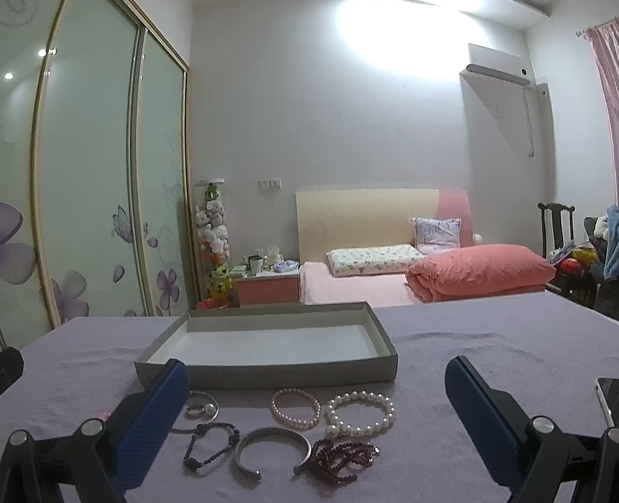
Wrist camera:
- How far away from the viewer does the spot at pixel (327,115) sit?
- It's 2.292m away.
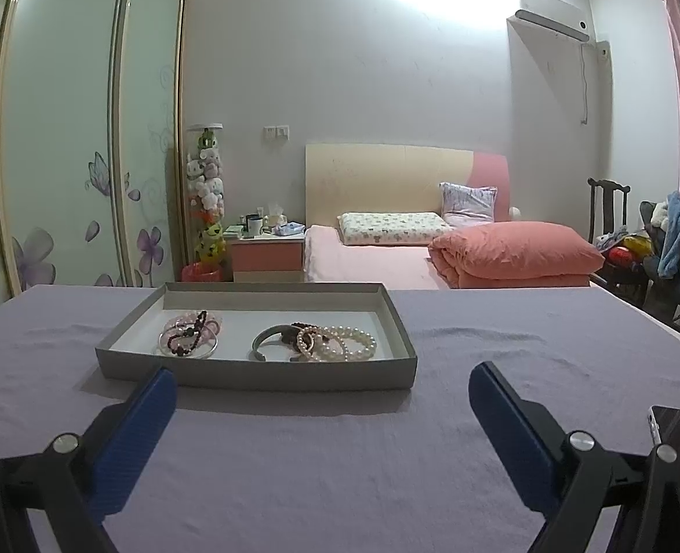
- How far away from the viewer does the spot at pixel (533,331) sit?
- It's 0.424m away.
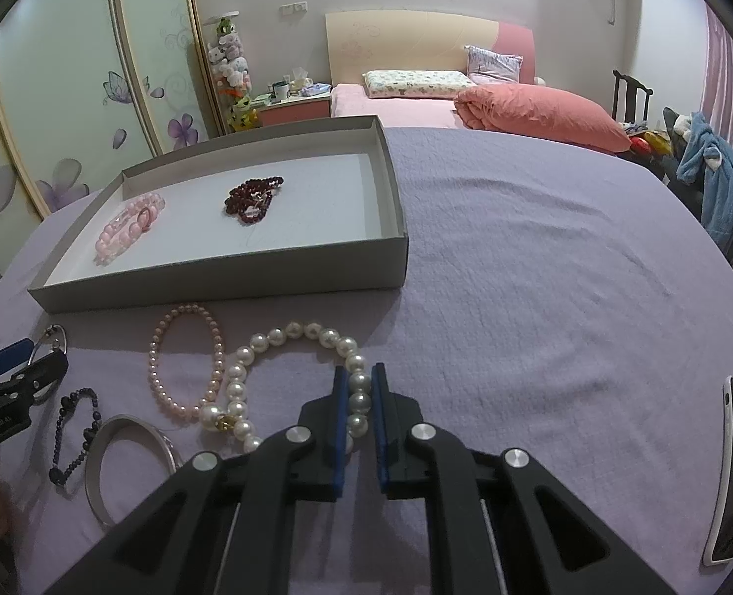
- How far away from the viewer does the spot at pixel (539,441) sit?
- It's 0.102m away.
